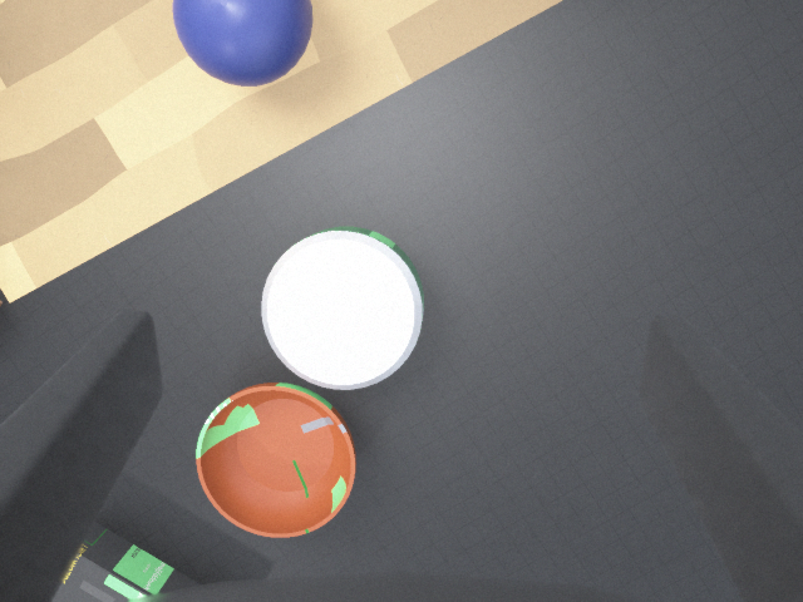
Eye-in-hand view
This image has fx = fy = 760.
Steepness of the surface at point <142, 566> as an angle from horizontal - 90°
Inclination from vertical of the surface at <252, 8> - 67°
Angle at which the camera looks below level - 79°
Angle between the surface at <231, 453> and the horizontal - 40°
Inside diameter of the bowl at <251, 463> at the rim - 8.3 cm
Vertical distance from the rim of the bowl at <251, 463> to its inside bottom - 2.6 cm
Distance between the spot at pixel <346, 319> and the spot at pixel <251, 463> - 11.5 cm
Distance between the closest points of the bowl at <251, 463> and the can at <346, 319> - 0.6 cm
